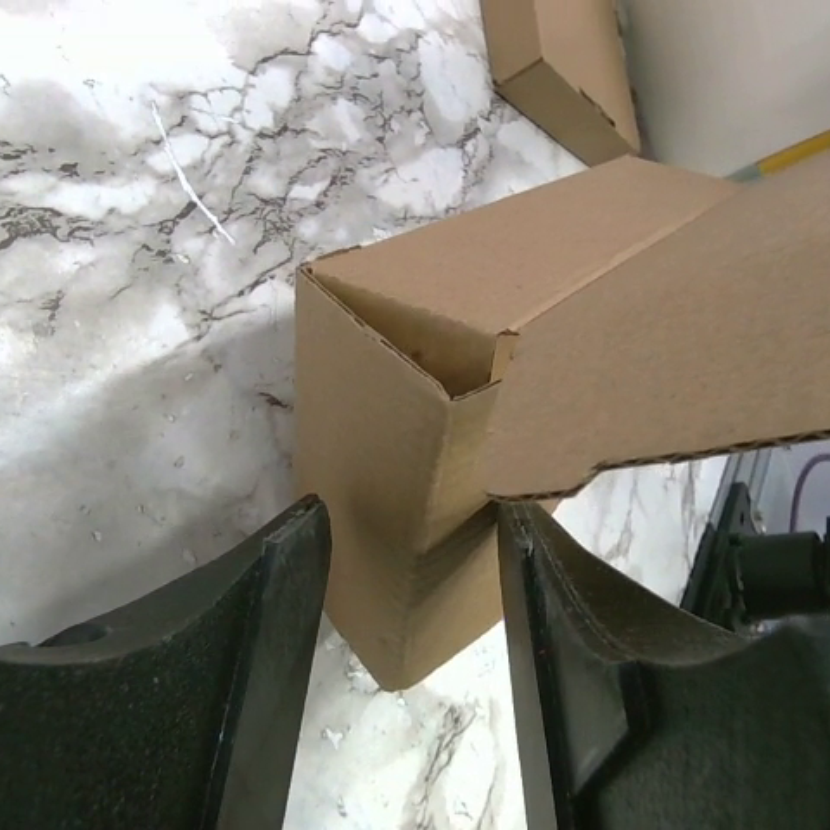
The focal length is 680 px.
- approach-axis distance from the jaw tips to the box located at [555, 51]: 30 centimetres
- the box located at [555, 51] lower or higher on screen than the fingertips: higher
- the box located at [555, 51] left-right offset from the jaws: right by 7 centimetres
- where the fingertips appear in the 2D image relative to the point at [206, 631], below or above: above
